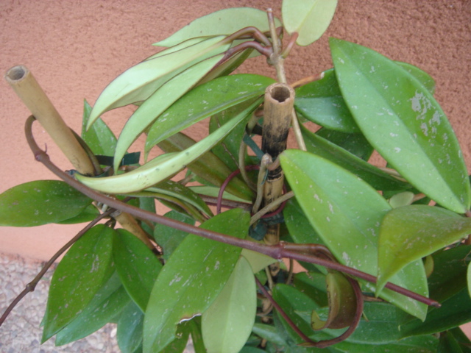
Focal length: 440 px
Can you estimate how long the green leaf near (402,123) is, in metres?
0.140

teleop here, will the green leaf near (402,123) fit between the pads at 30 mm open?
no

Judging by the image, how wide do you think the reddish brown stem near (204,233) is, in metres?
0.004

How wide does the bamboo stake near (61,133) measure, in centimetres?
1.4

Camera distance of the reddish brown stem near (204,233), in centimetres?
27.8

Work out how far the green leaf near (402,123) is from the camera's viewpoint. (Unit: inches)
11.4

